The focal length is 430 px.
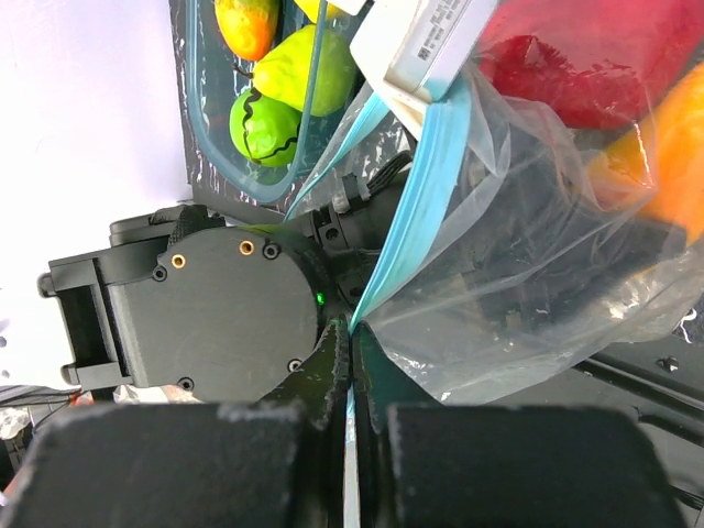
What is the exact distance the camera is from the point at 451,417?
0.034m

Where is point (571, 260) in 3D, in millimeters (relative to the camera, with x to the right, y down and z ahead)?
(136, -5, 271)

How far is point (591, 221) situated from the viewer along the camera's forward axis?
0.263 metres

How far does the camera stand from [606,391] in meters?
0.286

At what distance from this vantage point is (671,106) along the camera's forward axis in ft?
0.745

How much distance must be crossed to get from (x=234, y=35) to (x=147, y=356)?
40.0 centimetres

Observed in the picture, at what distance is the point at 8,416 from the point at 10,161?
1.303 ft

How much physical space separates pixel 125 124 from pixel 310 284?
2.477 ft

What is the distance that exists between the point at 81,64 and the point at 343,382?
81.9 centimetres

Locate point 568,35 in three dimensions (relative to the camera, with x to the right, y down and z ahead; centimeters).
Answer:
(12.4, -13.6, 24.8)

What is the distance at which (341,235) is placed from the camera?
0.615 feet

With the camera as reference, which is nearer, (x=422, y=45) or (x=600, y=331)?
(x=422, y=45)

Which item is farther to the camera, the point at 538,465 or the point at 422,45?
the point at 422,45

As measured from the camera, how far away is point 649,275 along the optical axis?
0.826 ft

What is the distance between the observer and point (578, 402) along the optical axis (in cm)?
30.4

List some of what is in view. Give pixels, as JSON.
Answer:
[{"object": "teal zip strip", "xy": [409, 219]}]

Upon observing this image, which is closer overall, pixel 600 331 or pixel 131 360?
pixel 131 360

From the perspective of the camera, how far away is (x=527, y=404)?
336mm
